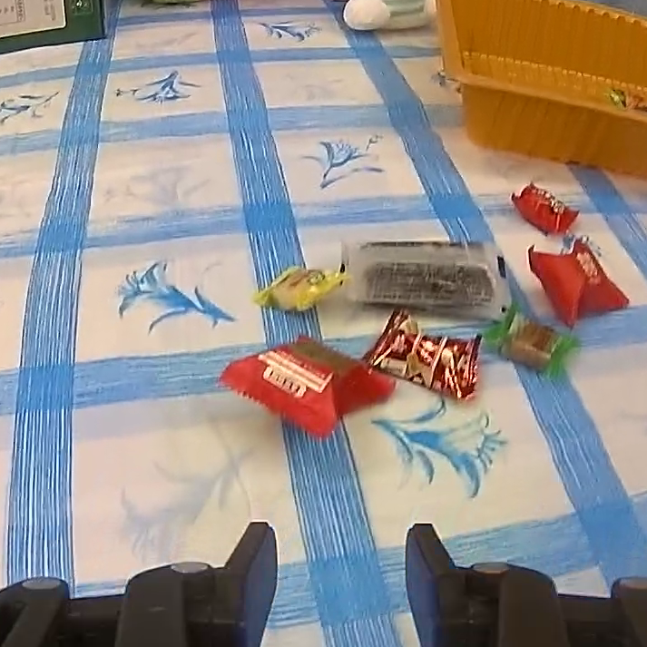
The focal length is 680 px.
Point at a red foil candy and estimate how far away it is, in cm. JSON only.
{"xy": [426, 363], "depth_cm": 31.1}
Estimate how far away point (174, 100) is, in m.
0.462
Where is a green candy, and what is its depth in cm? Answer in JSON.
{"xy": [531, 341], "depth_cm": 32.4}
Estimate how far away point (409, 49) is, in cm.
55.3
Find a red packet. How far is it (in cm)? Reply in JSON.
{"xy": [305, 380], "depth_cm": 26.7}
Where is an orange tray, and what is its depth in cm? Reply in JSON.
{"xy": [597, 140], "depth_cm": 42.7}
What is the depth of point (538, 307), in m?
0.360
